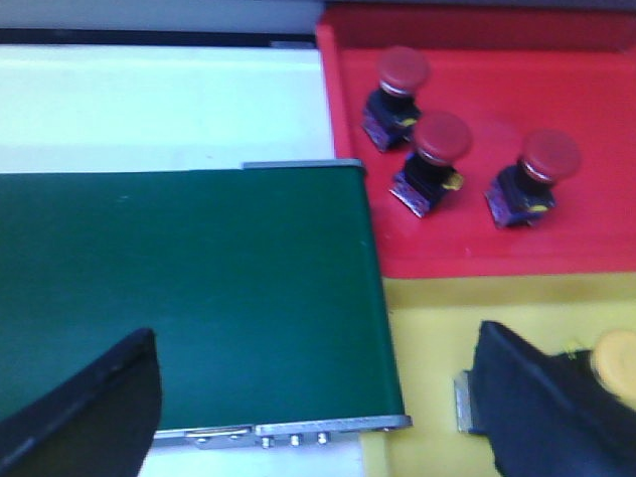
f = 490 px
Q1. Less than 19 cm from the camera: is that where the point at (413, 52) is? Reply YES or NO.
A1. NO.

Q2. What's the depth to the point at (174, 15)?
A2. I'd say 41.6 cm.

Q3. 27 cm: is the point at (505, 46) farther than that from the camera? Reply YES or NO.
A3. YES.

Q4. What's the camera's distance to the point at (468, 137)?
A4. Around 32.2 cm.

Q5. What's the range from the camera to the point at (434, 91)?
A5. About 44.0 cm.

